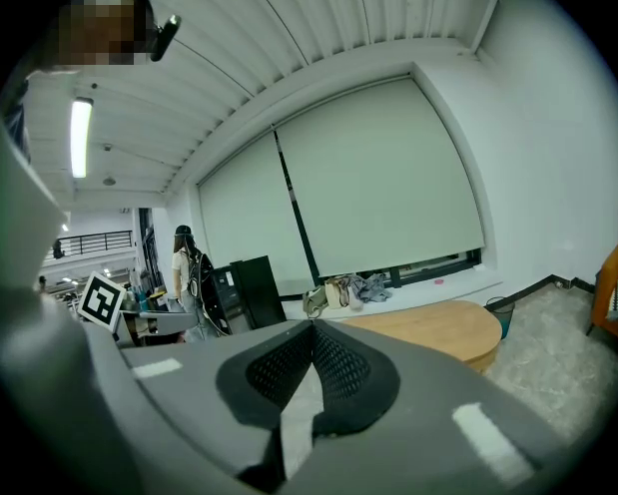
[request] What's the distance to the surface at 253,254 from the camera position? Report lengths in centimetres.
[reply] About 187.4 centimetres from the camera.
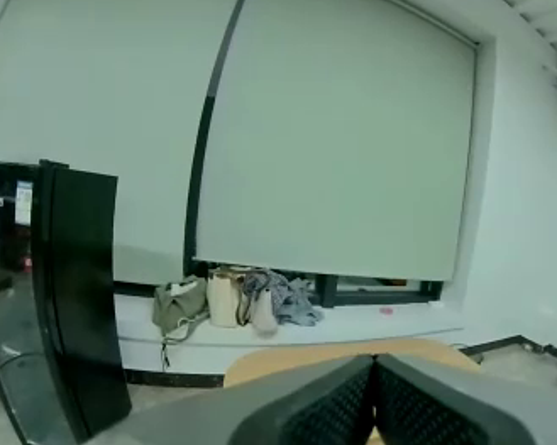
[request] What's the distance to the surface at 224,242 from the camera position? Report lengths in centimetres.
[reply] About 144.3 centimetres from the camera.
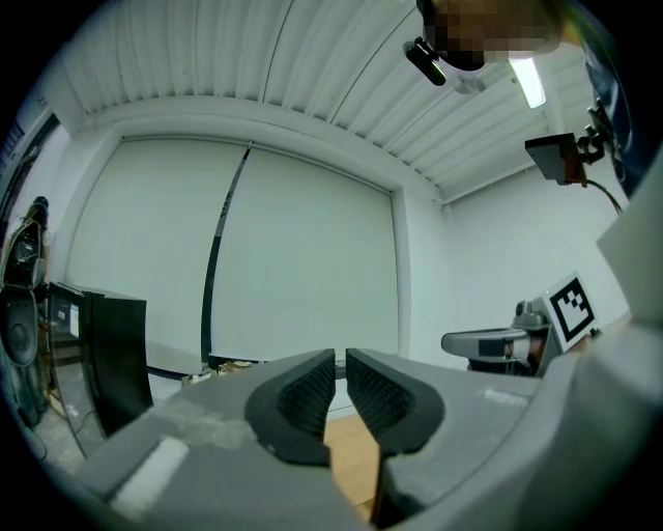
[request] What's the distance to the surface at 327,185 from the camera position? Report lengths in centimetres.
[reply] About 142.7 centimetres from the camera.
